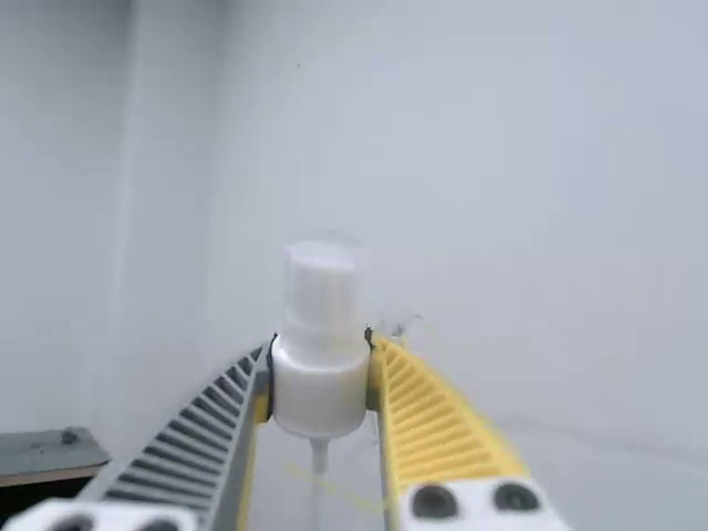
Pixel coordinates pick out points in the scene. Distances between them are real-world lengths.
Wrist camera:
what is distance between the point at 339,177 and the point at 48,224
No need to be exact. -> 79 centimetres
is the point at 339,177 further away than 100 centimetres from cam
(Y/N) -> N
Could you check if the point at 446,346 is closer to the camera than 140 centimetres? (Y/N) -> Y
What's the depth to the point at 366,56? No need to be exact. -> 77 centimetres
